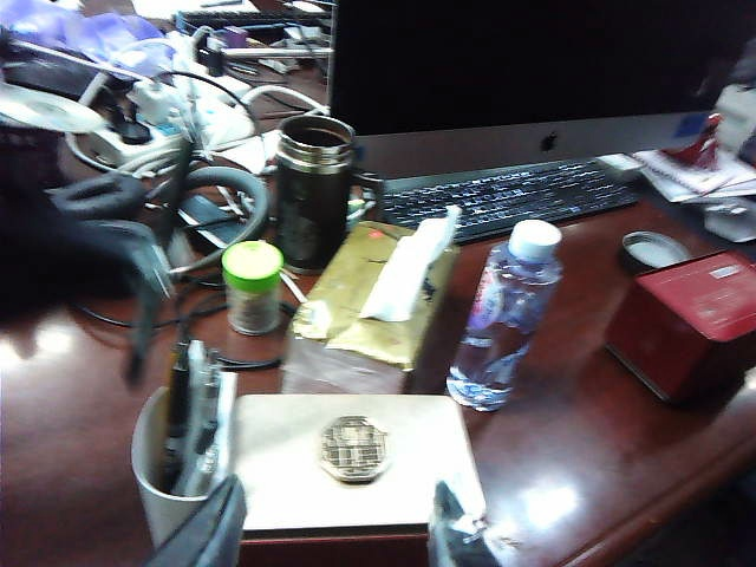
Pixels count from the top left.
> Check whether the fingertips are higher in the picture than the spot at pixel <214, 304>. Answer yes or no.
no
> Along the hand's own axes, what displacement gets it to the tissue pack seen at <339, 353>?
left: 3.1cm, down: 17.9cm and forward: 25.7cm
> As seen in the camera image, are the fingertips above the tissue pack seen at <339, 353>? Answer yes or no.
no
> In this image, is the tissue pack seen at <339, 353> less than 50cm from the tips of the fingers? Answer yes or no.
yes
